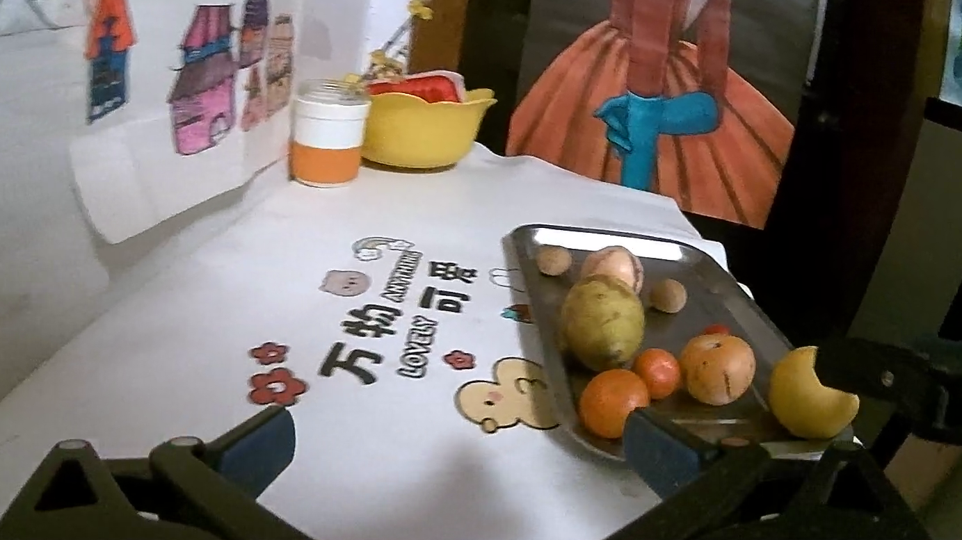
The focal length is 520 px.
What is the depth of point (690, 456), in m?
0.100
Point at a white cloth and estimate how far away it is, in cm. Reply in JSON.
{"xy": [390, 467], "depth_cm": 21.3}
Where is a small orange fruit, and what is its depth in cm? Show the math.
Pixel: (614, 392)
Opposite edges: (588, 429), (635, 374)
Size in pixels = √((635 − 588)² + (429 − 374)²) = 72 px
True size ≈ 3.4 cm
Depth = focal length × true size ÷ size in pixels = 520 × 3.4 ÷ 72 = 24.6 cm
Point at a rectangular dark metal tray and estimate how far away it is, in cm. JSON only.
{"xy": [715, 297], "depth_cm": 41.6}
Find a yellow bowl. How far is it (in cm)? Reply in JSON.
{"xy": [410, 131], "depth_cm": 57.2}
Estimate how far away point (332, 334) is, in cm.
29.7
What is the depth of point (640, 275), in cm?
37.1
